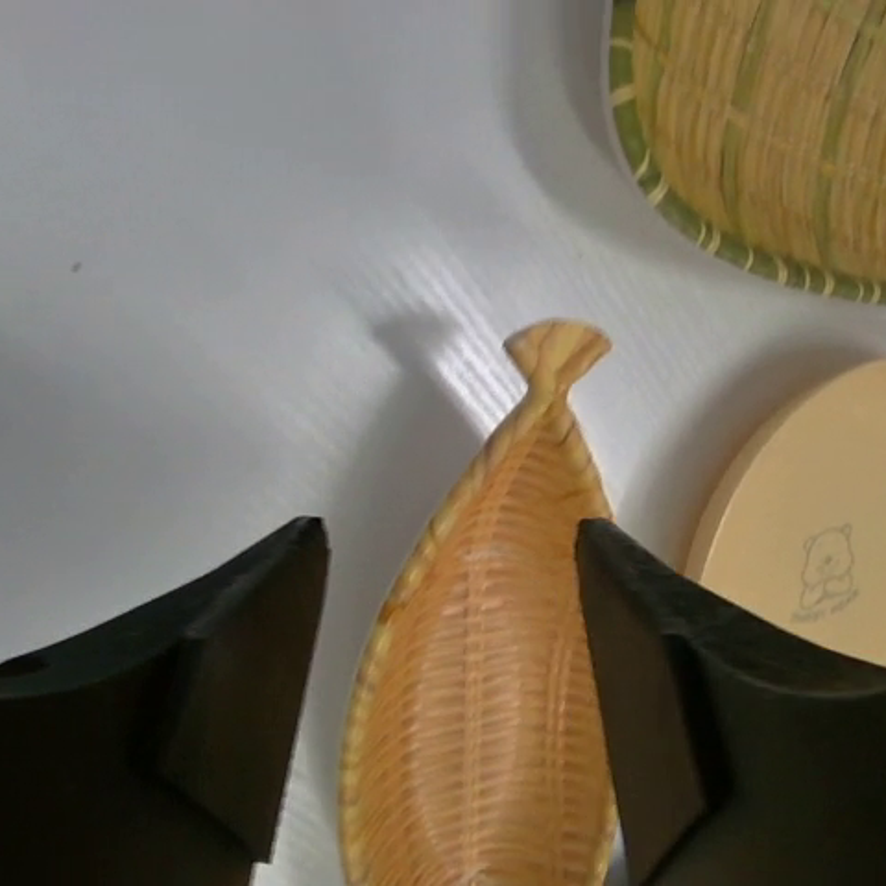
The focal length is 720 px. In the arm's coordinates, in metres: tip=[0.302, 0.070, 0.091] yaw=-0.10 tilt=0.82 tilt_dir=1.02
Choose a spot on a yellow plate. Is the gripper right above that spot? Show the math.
Yellow plate: at (857, 526)
Spot straight below the gripper: (342, 464)
Gap right in the image ≈ 0.237 m
Gap up in the image ≈ -0.050 m
Image right, in the arm's axes = (cos(yaw), sin(yaw)) = (cos(-0.10), sin(-0.10)) = (0.995, -0.100)
Image up, in the arm's axes = (-sin(yaw), cos(yaw)) = (0.100, 0.995)
Move = gap right × image right + gap up × image up = 0.237 × (0.995, -0.100) + (-0.050) × (0.100, 0.995) = (0.231, -0.073) m
Goal = tip + move = (0.302, 0.070) + (0.231, -0.073) = (0.533, -0.003) m
Distance to move = √(0.231² + (-0.073)²) = 0.242 m
Lined up (within 0.02 m)? 0.242 ≥ 0.02, so no
